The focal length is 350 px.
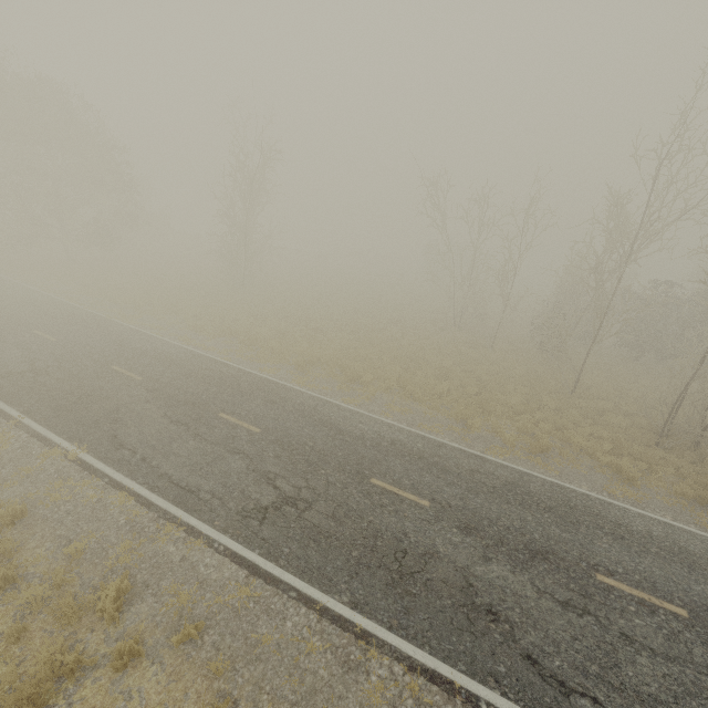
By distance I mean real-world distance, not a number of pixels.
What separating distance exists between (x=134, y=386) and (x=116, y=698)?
33.0 feet

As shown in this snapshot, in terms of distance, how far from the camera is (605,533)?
9758mm

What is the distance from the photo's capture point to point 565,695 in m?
6.16

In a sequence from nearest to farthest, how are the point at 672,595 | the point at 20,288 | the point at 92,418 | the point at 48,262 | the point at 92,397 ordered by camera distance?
the point at 672,595 → the point at 92,418 → the point at 92,397 → the point at 20,288 → the point at 48,262

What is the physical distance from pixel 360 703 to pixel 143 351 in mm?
15611

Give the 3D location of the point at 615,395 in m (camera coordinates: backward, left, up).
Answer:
(-19.98, -14.77, -2.34)

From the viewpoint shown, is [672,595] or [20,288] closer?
[672,595]

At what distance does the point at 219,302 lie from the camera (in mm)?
26547

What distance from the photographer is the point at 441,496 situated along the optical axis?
33.5 ft

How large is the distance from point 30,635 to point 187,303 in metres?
21.3

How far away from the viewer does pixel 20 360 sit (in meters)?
14.1

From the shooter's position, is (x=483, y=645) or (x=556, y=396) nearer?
(x=483, y=645)

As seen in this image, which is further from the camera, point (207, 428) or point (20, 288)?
point (20, 288)

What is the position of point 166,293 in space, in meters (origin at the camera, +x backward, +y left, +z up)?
(-26.25, 13.90, 4.47)

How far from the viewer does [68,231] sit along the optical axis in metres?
30.8

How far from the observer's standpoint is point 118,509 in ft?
28.2

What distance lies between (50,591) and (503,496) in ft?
35.5

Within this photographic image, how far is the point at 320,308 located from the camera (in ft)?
94.5

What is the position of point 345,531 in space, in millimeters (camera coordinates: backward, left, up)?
(-8648, 203, -4338)

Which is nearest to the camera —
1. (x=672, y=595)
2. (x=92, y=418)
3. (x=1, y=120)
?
(x=672, y=595)
